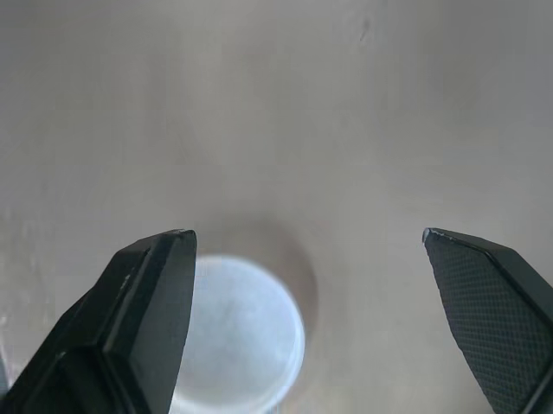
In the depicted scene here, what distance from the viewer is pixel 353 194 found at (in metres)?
0.138

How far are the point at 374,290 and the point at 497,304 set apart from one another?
0.068m

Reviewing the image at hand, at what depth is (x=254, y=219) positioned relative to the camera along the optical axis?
0.137 metres

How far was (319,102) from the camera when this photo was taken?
0.138 meters

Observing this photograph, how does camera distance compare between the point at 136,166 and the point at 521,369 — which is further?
the point at 136,166

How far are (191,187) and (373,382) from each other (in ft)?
0.353

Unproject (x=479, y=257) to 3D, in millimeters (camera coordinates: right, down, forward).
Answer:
(45, 11, 75)

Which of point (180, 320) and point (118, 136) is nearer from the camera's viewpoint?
point (180, 320)

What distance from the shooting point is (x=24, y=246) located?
5.38 inches

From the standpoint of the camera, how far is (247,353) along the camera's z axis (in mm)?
133

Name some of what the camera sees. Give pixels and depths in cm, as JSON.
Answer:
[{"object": "lid", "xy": [233, 331], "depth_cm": 13.4}]

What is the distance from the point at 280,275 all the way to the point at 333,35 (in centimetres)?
10.0

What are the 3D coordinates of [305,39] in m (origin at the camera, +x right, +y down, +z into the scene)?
(0.012, -0.068, 0.137)

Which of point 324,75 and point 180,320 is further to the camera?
point 324,75

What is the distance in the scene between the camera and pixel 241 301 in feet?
0.444

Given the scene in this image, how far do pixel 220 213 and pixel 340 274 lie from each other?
0.178ft

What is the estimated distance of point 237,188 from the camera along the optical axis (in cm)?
13.7

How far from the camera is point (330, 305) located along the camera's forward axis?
0.449ft
